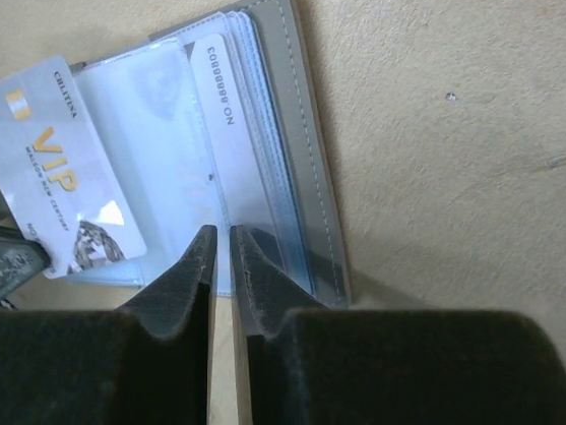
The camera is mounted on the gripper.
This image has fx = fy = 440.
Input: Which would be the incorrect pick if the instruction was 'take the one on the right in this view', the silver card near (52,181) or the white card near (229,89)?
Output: The silver card.
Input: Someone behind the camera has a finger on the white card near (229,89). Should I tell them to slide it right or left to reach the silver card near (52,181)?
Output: Left.
